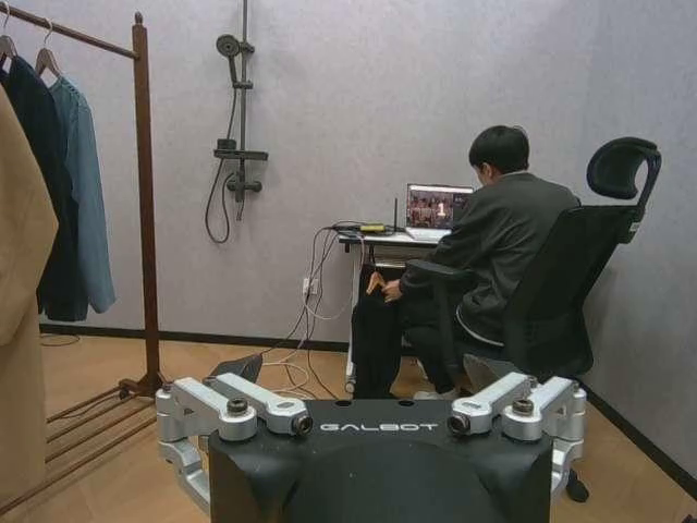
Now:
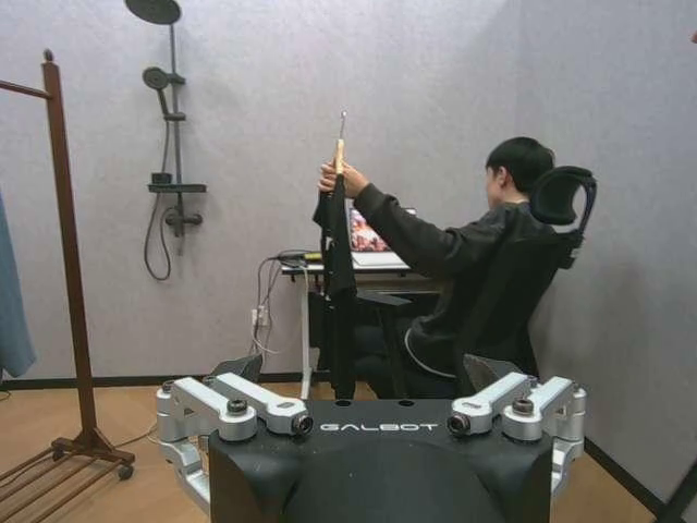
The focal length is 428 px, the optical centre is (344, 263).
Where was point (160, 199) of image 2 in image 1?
[223, 165]
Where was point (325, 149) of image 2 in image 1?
[386, 124]
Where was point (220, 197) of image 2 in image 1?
[280, 166]
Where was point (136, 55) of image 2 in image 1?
[210, 22]
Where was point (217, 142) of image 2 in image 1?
[281, 111]
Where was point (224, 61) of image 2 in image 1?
[293, 31]
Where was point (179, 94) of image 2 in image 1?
[248, 62]
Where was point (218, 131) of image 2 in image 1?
[283, 101]
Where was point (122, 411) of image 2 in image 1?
[179, 362]
